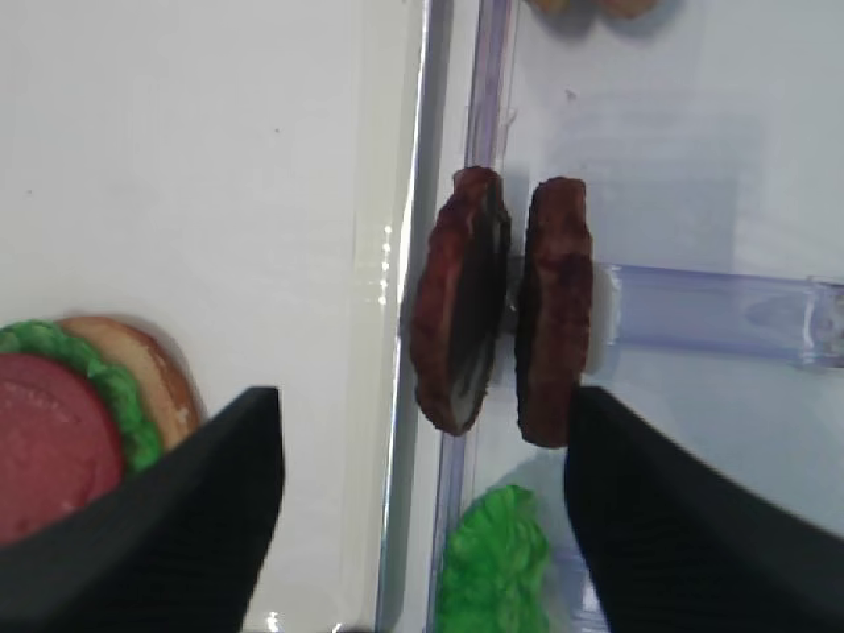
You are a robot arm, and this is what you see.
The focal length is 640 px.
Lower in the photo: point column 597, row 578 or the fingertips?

point column 597, row 578

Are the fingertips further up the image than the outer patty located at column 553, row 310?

no

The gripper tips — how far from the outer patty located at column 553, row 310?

7.0cm

